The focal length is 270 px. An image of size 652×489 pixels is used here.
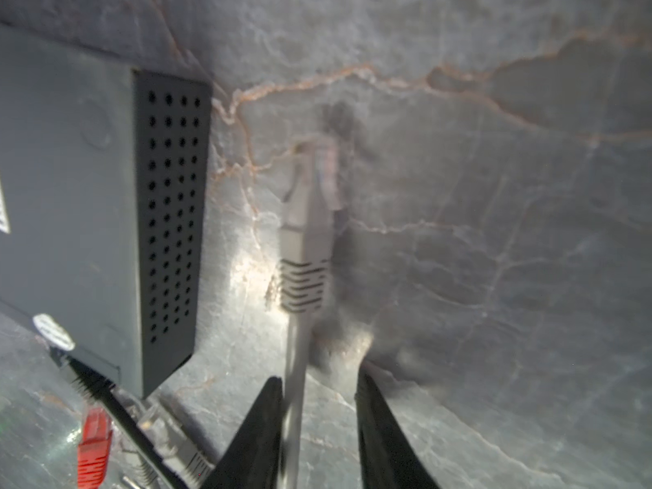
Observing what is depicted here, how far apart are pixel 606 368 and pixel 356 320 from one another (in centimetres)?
6.6

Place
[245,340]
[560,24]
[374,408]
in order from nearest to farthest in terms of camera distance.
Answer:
[560,24]
[374,408]
[245,340]

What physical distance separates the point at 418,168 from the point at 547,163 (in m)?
0.03

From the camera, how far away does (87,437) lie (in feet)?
0.47

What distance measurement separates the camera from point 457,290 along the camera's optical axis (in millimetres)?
78

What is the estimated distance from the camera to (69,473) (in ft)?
0.68

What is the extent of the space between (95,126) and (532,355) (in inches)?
4.97

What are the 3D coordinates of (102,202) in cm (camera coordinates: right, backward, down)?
(-5.9, -7.0, -1.0)

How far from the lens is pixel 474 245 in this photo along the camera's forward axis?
7.3cm

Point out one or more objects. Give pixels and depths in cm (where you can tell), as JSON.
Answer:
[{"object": "red plug", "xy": [95, 441], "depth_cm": 14.3}, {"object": "grey cable", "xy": [295, 360]}, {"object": "grey plug", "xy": [305, 220]}, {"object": "switch", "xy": [50, 190], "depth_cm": 7.4}]

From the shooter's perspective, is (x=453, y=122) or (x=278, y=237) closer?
(x=453, y=122)

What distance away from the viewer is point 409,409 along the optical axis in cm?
9.7

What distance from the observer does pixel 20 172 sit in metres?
0.07

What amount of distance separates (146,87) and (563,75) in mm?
90

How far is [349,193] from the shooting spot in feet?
0.25

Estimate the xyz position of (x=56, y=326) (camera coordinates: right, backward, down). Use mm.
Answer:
(-97, -96, 27)

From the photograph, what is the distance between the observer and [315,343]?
0.10 meters

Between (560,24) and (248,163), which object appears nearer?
(560,24)
